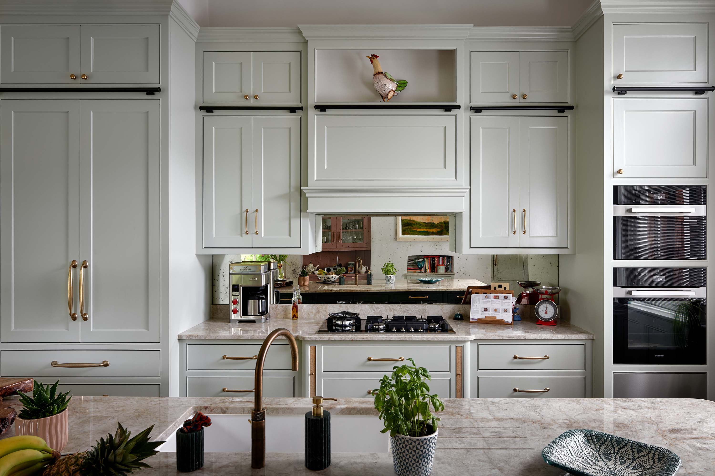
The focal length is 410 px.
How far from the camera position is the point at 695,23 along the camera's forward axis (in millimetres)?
2336

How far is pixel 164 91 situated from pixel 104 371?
5.29 feet

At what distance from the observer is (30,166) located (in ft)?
7.52

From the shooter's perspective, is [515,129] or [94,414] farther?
[515,129]

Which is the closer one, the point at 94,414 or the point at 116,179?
the point at 94,414

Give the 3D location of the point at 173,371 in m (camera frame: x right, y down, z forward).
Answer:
(-1.06, 0.77, 2.38)

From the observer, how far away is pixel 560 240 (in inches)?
106

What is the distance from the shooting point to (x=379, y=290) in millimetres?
2975

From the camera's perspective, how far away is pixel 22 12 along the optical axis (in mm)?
2299

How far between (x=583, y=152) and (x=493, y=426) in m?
1.99

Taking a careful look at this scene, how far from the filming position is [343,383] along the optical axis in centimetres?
242

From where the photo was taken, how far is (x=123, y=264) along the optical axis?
2305 millimetres

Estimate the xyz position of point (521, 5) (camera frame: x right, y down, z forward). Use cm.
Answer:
(119, -169, 299)

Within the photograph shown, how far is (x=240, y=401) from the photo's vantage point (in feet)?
4.81

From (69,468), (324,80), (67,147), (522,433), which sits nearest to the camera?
(69,468)

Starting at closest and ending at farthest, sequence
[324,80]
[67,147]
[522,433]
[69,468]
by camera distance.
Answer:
[69,468] → [522,433] → [67,147] → [324,80]

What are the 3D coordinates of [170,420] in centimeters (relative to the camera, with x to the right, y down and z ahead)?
(-60, 59, 132)

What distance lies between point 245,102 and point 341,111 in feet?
2.07

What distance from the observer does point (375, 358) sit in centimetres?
242

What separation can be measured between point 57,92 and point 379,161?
74.4 inches

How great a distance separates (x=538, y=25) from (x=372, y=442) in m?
3.00

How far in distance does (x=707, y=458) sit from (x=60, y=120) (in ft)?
10.2

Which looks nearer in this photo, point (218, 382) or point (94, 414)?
point (94, 414)
